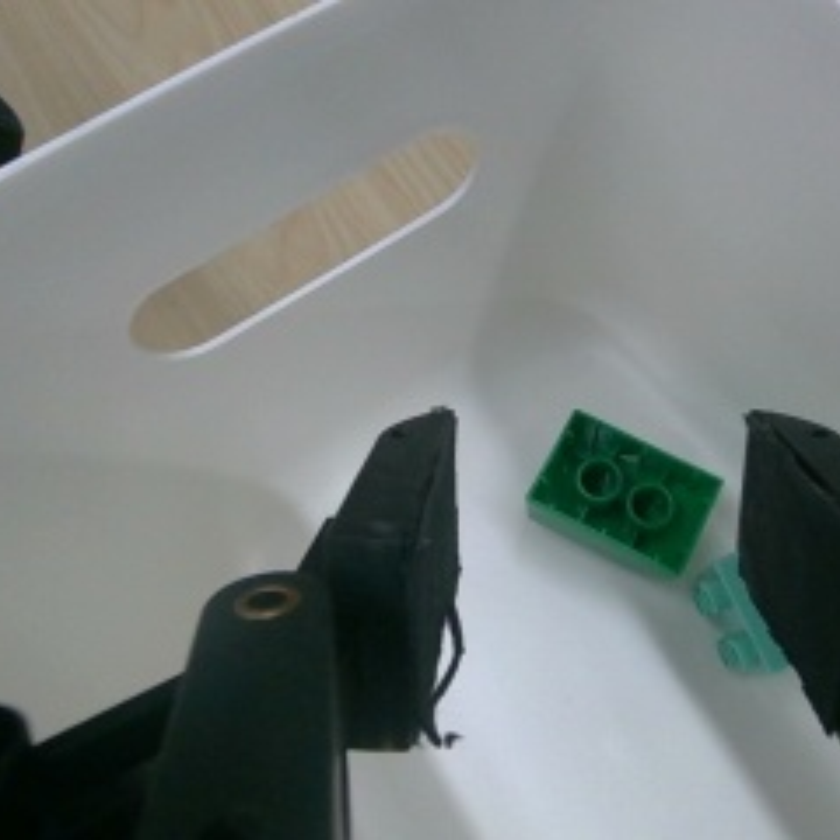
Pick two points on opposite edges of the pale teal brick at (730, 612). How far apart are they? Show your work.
Physical size ~ 3.3 cm
Edge pixels: (709, 566), (760, 674)
Size in the image = sqrt((760 - 709)**2 + (674 - 566)**2) = 119 px
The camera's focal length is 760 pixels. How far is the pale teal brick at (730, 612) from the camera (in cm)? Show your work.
Depth = focal length * physical size / size in the image = 760 * 3.3 / 119 = 21.1 cm
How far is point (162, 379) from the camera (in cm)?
17.0
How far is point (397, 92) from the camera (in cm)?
14.6
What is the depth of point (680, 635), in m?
0.225
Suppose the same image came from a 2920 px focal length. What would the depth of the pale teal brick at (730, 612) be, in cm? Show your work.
Depth = focal length * physical size / size in the image = 2920 * 3.3 / 119 = 81.0 cm
